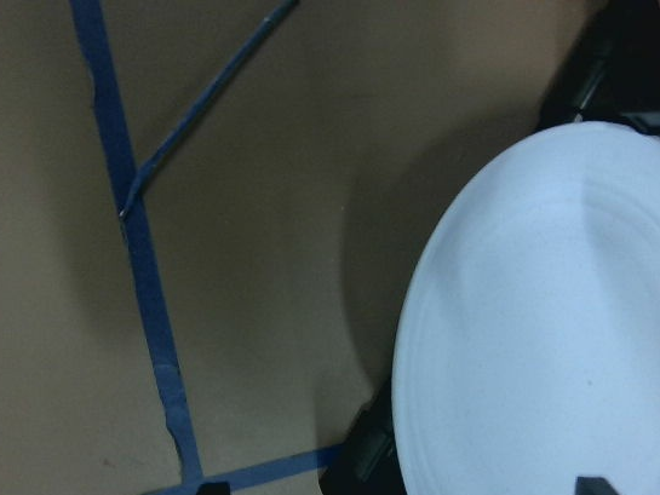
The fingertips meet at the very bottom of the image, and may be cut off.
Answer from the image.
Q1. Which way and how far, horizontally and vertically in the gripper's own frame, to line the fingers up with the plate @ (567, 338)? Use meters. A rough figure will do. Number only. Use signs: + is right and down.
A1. (0.08, -0.03)

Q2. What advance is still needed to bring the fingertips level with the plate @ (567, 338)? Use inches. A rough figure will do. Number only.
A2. 4

